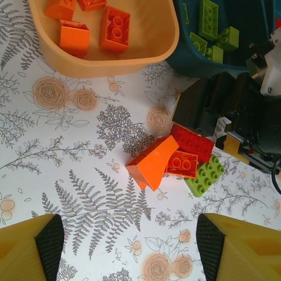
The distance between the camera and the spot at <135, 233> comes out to 0.280m.
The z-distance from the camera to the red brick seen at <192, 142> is 0.315m.
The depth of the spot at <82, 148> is 0.265m.
